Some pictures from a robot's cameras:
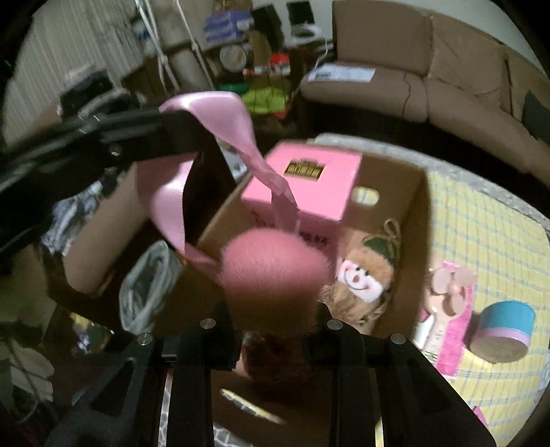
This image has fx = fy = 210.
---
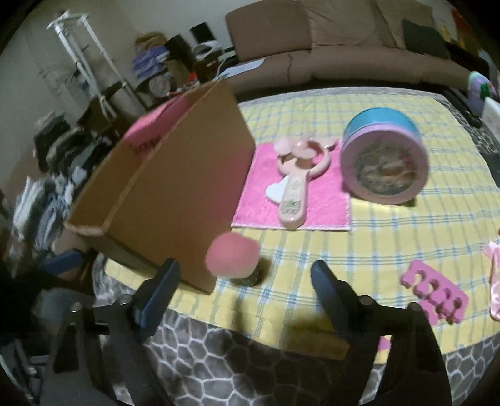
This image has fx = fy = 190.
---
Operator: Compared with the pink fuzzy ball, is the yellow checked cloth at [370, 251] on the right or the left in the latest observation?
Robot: right
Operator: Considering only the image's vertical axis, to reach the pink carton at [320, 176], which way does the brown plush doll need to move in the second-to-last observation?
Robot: up
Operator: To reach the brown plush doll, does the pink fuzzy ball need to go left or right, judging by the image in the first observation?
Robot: right
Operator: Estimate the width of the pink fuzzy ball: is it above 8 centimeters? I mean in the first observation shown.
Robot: no
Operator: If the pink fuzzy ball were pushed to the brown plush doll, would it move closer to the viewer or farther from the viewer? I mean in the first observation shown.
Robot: farther
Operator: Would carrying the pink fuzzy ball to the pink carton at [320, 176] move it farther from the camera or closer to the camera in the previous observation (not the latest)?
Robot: farther
